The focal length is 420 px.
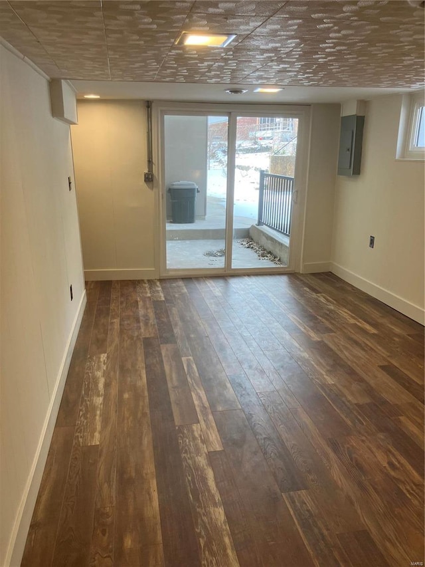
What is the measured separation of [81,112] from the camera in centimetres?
468

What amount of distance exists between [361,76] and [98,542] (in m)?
2.98

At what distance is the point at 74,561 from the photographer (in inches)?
63.6

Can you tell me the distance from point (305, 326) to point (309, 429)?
1.54 metres

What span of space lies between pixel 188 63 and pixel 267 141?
10.1 ft

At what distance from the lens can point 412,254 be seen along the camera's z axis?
13.0 ft

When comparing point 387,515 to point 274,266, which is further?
point 274,266

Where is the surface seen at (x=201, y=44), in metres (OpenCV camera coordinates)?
(-0.05, -1.05, 1.86)

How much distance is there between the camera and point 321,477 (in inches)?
80.5

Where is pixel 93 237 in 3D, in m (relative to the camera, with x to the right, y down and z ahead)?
(-1.42, -0.55, 5.06)

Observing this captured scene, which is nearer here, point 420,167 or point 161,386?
point 161,386

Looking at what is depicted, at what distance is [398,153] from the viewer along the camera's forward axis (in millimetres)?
4160

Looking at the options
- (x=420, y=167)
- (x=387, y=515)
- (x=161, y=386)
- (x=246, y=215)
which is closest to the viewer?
(x=387, y=515)

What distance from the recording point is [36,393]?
209cm

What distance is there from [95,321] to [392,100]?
141 inches

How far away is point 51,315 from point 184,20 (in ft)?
5.92

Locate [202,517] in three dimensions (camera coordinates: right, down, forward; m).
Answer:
(-0.04, 1.00, 1.81)

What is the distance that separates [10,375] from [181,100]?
392 cm

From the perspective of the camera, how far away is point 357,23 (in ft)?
5.06

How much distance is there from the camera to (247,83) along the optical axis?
3.20m

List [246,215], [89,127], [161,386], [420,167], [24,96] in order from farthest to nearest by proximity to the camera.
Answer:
[246,215] → [89,127] → [420,167] → [161,386] → [24,96]

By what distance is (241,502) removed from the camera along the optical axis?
1.90 m

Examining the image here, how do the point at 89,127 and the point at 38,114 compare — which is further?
the point at 89,127
